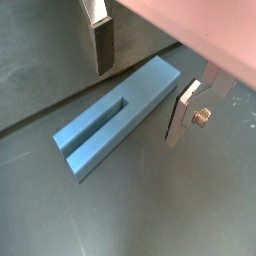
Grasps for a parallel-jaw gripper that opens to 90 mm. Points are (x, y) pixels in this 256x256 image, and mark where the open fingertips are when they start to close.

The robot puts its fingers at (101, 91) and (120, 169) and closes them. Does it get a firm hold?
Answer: Yes

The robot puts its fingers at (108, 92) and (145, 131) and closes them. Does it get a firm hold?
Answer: Yes

